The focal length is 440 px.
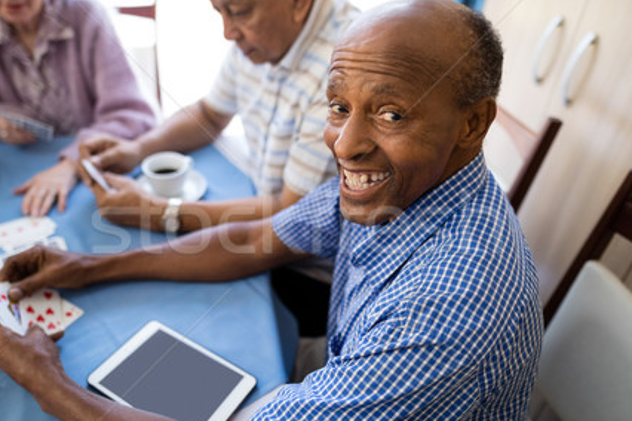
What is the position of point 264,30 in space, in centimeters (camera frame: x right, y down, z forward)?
(-14, -47, 117)

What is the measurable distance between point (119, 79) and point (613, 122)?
5.07ft

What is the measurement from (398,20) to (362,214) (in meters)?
0.31

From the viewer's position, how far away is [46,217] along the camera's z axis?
1.06 m

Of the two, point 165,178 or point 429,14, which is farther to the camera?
point 165,178

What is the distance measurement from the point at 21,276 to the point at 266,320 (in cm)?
52

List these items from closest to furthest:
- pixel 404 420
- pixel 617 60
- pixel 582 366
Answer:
pixel 404 420
pixel 582 366
pixel 617 60

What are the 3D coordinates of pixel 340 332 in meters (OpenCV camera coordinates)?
(0.05, 0.23, 0.84)

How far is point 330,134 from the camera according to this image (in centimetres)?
76

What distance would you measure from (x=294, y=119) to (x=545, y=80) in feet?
3.31

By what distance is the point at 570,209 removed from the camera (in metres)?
1.52

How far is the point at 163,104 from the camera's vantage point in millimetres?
1944

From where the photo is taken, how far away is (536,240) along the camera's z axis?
1.72 metres

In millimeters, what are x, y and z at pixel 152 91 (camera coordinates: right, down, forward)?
(-683, -495, 1825)

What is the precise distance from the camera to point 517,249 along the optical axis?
0.70 m

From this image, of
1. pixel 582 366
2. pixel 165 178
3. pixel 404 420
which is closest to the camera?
pixel 404 420

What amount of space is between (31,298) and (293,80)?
83 cm

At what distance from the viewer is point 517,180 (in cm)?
132

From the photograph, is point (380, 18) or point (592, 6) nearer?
point (380, 18)

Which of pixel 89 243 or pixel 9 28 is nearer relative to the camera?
pixel 89 243

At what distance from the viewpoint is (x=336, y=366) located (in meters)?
0.63

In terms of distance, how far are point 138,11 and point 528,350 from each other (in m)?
1.83

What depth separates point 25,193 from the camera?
1.12 m
